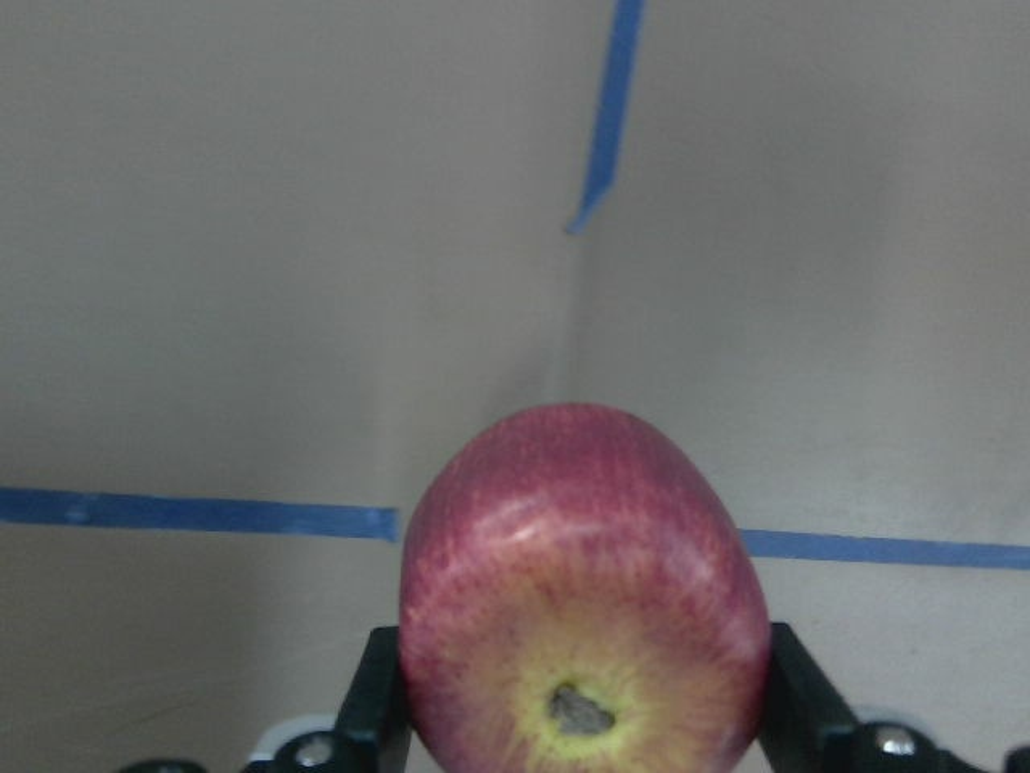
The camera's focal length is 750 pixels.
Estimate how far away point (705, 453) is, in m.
0.26
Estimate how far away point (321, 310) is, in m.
0.23
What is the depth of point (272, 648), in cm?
23.2
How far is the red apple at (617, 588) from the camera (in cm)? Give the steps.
Real size ~ 6.8 cm
Endpoints: (401, 588), (758, 588)
Size in pixels = 758 - 401 = 357 px
Distance from the camera = focal length * real size / size in pixels = 750 * 6.8 / 357 = 14.3 cm
